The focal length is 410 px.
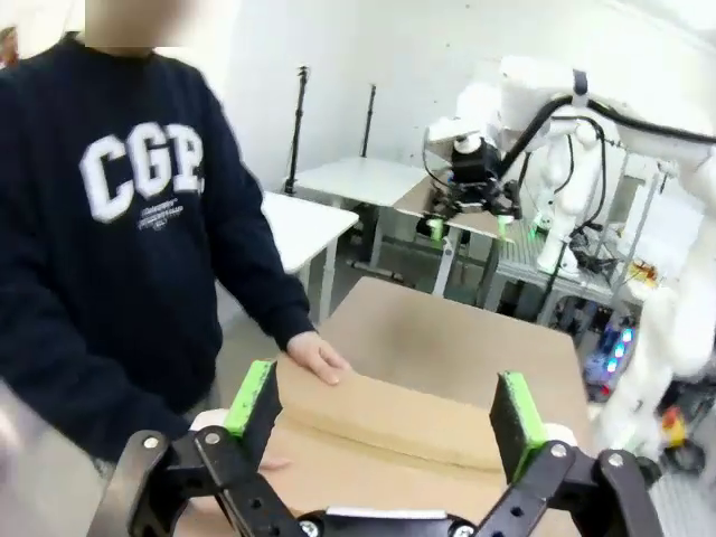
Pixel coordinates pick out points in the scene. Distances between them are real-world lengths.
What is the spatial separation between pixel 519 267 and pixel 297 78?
1630 mm

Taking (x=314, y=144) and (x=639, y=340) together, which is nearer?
(x=639, y=340)

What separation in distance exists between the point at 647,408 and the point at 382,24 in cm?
322.3

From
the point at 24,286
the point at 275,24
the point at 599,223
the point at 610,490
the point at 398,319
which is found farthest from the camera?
the point at 599,223

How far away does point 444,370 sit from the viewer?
0.787 metres

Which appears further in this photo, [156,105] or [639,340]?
[639,340]

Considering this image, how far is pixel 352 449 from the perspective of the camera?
1.532ft

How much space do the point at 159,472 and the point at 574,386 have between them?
34.77 inches

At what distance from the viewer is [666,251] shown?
152.4 cm

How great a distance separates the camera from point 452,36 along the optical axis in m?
2.749

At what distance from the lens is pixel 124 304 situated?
0.421 metres

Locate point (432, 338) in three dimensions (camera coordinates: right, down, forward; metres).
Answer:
(0.165, 0.142, 0.884)

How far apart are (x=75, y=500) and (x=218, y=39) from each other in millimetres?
1905

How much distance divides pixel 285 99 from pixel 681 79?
9.930 feet

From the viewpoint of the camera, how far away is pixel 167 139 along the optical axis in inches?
17.13

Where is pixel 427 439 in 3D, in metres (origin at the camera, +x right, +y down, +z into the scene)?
(0.091, 0.214, 0.493)

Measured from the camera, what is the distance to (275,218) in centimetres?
141.8

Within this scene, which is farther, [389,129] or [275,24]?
[389,129]

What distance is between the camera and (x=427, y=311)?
38.75 inches

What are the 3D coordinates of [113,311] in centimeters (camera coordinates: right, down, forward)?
(-28.4, 4.3, 41.1)

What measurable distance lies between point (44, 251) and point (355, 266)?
268.1cm

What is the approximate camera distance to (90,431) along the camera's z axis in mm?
307

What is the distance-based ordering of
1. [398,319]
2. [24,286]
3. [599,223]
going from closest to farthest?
[24,286] < [398,319] < [599,223]
